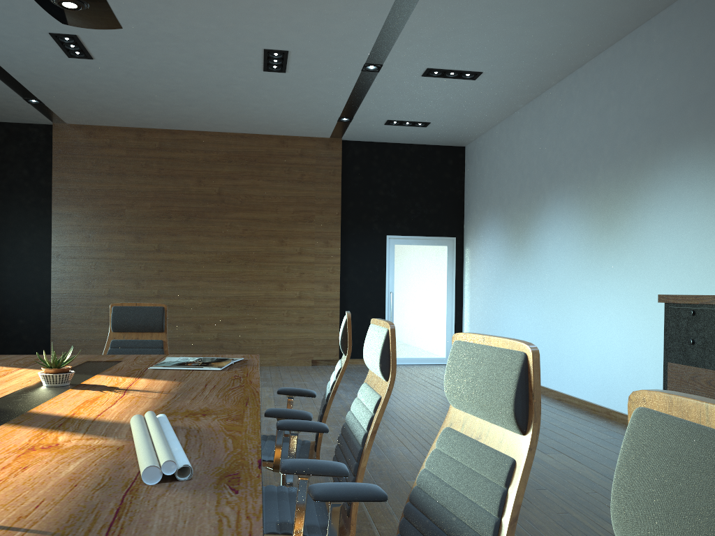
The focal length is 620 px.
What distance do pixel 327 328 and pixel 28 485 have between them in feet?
28.7

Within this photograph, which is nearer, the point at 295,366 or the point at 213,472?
the point at 213,472

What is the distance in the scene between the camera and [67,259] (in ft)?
31.0

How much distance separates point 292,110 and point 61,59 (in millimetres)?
2948

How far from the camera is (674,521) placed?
2.02 feet

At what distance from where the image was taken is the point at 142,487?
52.6 inches

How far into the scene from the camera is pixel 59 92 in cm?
790

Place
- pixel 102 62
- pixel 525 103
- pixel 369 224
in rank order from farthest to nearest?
pixel 369 224 → pixel 525 103 → pixel 102 62

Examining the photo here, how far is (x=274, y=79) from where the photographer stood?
287 inches

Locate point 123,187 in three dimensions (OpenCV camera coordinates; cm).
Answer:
(-361, -169, 956)

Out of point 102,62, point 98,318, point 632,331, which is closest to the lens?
point 632,331

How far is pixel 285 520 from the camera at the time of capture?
216cm

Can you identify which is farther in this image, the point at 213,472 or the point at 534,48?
the point at 534,48

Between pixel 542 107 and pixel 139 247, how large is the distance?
20.4 ft

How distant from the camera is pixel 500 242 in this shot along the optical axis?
8.96 meters

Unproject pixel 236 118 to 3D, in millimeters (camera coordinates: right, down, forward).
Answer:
(-1760, -2591, 8986)

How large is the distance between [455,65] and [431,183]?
3736 millimetres

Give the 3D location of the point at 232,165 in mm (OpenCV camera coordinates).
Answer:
(-1978, -2077, 9817)

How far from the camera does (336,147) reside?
1007cm

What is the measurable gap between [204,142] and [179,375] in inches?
291

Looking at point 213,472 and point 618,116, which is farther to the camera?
point 618,116

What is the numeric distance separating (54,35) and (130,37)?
0.74m

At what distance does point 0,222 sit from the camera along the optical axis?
937cm
